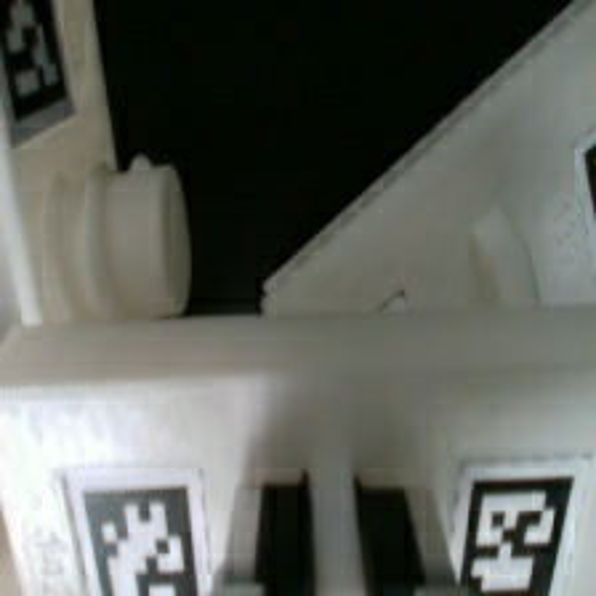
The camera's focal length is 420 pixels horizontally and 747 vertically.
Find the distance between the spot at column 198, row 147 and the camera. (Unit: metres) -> 0.125 m
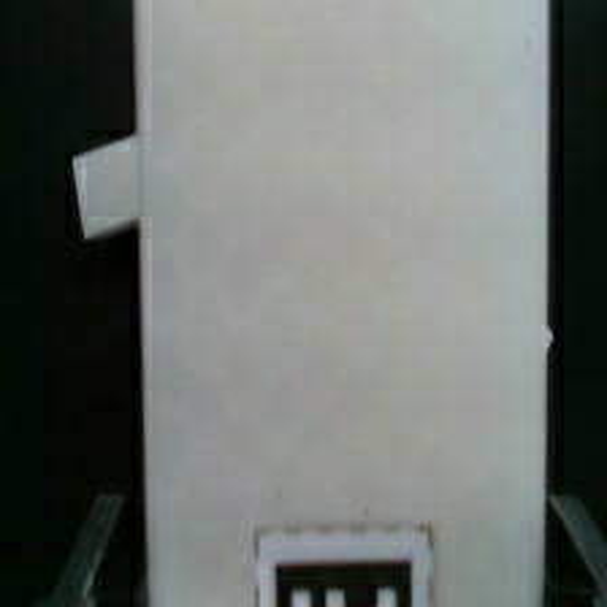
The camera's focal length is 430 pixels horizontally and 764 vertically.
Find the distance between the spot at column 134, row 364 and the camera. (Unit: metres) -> 0.225 m
